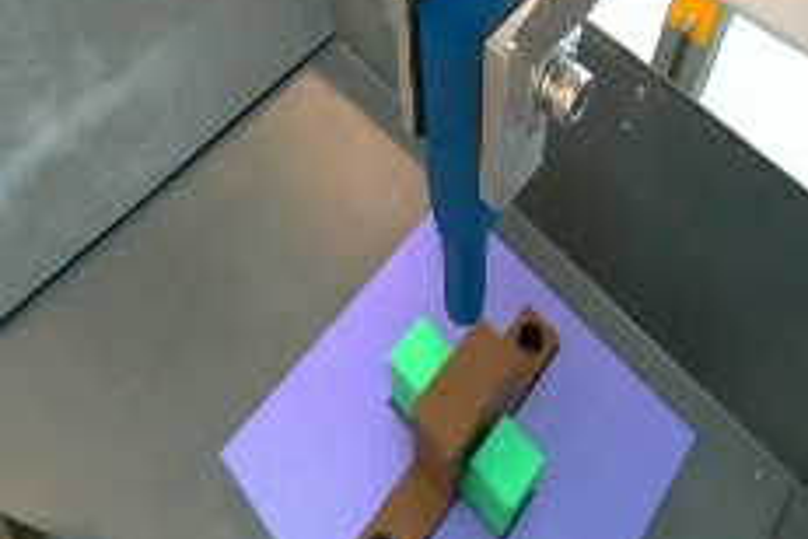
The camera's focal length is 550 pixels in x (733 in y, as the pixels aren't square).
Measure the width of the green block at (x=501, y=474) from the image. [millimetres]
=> 38 mm
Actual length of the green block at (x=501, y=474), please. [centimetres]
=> 5.5 cm
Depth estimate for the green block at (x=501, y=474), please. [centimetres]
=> 30.8 cm
